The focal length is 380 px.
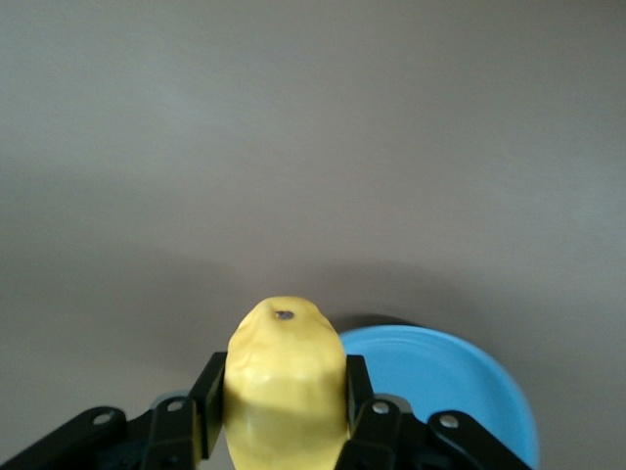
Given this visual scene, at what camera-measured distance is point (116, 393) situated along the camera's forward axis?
0.940ft

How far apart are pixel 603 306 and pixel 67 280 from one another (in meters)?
0.39

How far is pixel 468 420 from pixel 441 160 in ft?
0.63

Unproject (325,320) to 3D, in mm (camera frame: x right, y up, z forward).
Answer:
(4, -35, 156)

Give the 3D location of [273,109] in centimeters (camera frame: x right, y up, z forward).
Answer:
(-2.9, 8.8, 26.2)

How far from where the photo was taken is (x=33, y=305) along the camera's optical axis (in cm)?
28.2

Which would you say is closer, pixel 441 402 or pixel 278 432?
pixel 278 432

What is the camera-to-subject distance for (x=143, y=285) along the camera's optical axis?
0.28 meters

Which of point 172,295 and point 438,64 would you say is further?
point 172,295

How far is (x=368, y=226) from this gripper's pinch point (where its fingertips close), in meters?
0.13

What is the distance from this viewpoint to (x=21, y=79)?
10.46 inches

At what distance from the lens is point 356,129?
10.30 inches

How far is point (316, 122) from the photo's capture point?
0.860 ft

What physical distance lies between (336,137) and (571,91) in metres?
0.16

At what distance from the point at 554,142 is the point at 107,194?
1.039 ft

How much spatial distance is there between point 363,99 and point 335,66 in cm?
3.0

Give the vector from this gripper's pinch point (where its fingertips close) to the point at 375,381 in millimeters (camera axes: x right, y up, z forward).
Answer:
(53, -44, 106)

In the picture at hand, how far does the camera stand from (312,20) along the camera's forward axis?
0.26 metres

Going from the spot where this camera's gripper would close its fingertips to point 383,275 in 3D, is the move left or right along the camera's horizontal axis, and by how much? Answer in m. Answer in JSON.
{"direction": "right", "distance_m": 0.060}

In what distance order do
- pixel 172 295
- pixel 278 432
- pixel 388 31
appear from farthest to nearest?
pixel 172 295 → pixel 388 31 → pixel 278 432

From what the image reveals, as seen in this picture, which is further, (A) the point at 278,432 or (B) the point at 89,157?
(B) the point at 89,157

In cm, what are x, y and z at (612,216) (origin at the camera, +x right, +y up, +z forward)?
(20.7, 1.4, 26.1)

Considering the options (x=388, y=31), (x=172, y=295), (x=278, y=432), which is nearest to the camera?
(x=278, y=432)

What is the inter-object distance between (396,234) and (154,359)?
203mm

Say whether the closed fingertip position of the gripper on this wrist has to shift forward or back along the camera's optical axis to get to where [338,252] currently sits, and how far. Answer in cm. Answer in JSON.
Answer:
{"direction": "forward", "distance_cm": 10.6}

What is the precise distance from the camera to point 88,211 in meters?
0.27

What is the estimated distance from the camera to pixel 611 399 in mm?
270
